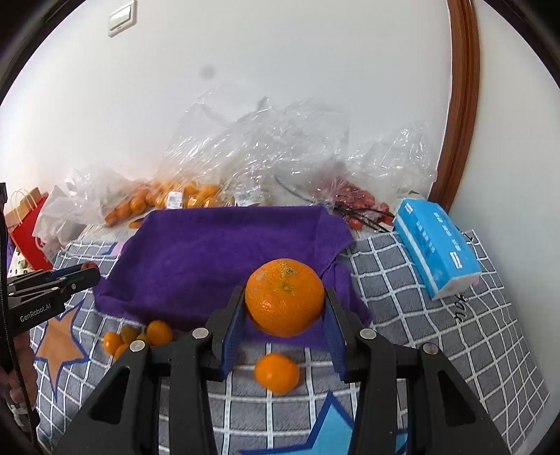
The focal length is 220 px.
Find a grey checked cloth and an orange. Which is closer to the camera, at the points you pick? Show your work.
Grey checked cloth: at (271, 420), depth ≈ 15.1 cm
Orange: at (284, 293), depth ≈ 9.6 cm
Depths: 9.6 < 15.1
Closer: orange
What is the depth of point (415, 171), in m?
0.36
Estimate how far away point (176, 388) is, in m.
0.04
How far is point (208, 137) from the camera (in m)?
0.37
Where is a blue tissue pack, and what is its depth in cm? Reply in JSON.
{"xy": [448, 266], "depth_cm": 21.1}
